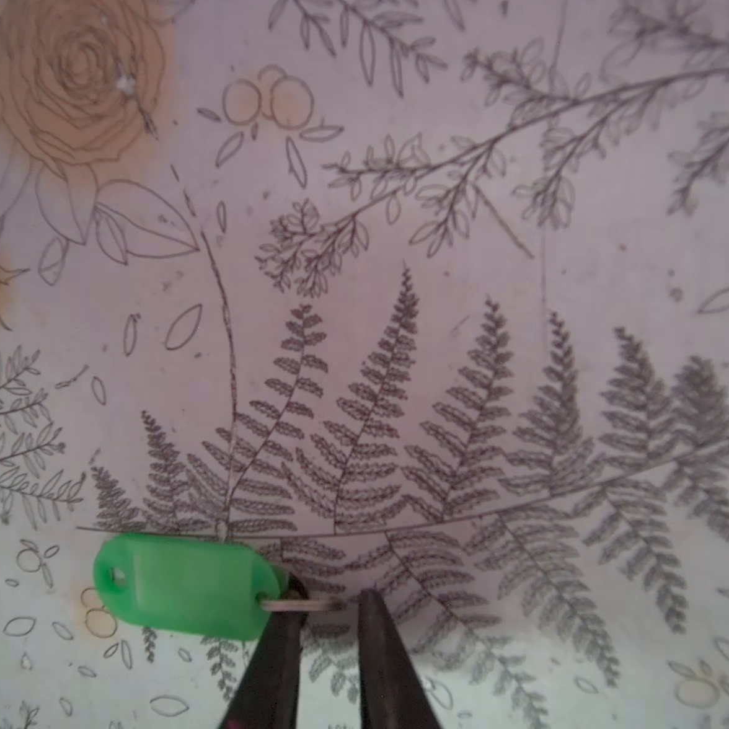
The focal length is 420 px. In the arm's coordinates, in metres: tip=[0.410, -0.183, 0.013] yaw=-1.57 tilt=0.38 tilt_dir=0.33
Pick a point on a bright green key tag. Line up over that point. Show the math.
Bright green key tag: pixel (184, 587)
Going straight down, the gripper lands at: (328, 605)
Error right in the image: about -0.033 m
Error up in the image: about 0.005 m
Image right, in the arm's axes = (cos(yaw), sin(yaw)) = (cos(-1.57), sin(-1.57)) = (0.001, -1.000)
Image up, in the arm's axes = (-sin(yaw), cos(yaw)) = (1.000, 0.001)
Move = error right * image right + error up * image up = -0.033 * (0.001, -1.000) + 0.005 * (1.000, 0.001) = (0.005, 0.033) m
Goal = tip + move = (0.410, -0.183) + (0.005, 0.033) = (0.415, -0.150) m
Distance to move = sqrt(0.005^2 + 0.033^2) = 0.033 m
Lined up before the move (within 0.02 m)? 0.033 >= 0.02, so no
